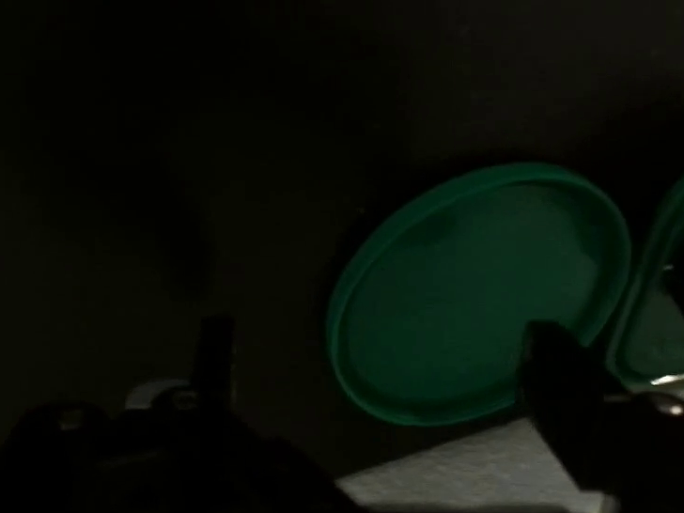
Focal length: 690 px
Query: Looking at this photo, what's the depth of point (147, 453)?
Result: roughly 0.110 m
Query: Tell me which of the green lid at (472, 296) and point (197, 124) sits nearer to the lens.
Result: point (197, 124)
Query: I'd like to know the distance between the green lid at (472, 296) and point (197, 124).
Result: roughly 0.091 m
